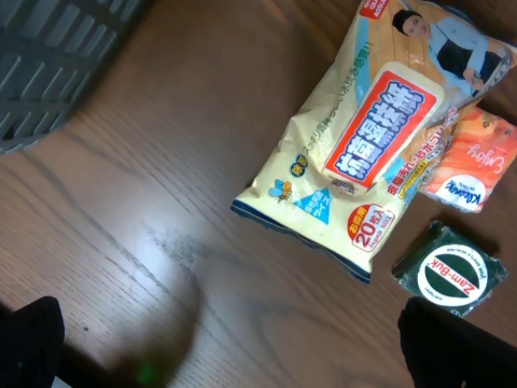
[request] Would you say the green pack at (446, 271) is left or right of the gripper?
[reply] Right, I think.
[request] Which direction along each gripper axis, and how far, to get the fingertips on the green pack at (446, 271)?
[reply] It's 7.2 inches to the right, 4.4 inches down and 6.3 inches forward in the gripper's frame.
